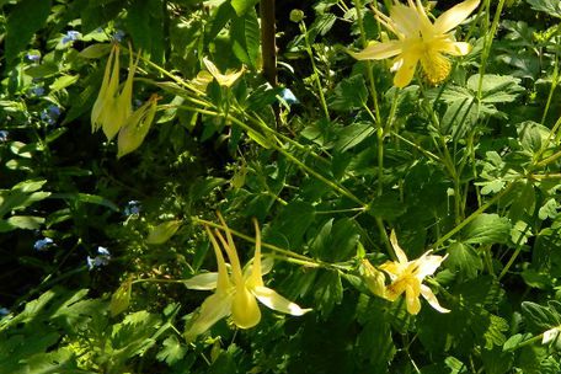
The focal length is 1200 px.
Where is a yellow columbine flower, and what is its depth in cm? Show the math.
Pixel: (420, 39)
Edges: (359, 59), (480, 1)
Size in the image = √((480 - 359)² + (59 - 1)²) = 134 px
Physical size ≈ 6.8 cm
Distance = focal length · physical size / size in the image = 1200 · 6.8 / 134 = 60.9 cm
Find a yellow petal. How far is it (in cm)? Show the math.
Pixel: (278, 302)
Edges: (254, 290), (309, 311)
Size in the image = √((309 - 254)² + (311 - 290)²) = 59 px
Physical size ≈ 2.9 cm
Distance = focal length · physical size / size in the image = 1200 · 2.9 / 59 = 59.0 cm
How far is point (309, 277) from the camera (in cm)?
69.0
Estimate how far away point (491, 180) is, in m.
0.750
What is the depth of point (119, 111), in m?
0.599
